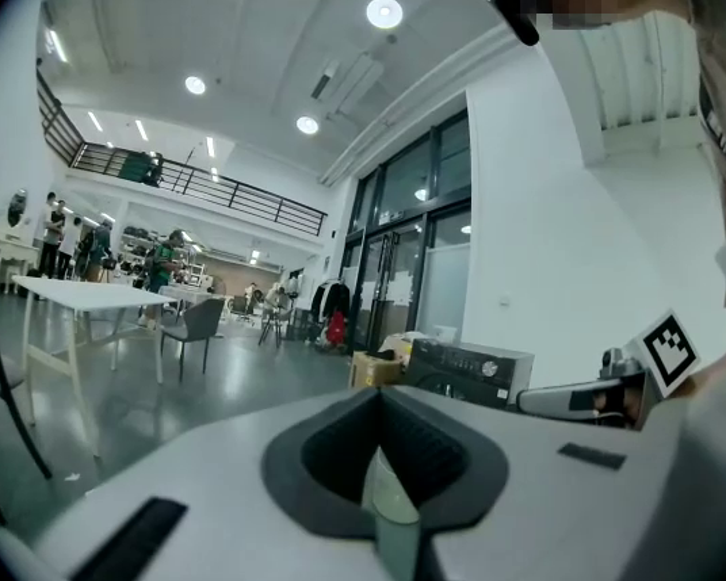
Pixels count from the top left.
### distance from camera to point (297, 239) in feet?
18ft

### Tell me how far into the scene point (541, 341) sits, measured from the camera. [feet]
4ft

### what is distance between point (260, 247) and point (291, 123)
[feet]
11ft

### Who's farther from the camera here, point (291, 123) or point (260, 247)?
point (260, 247)

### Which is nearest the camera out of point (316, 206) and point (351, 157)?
point (351, 157)

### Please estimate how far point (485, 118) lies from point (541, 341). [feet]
9ft

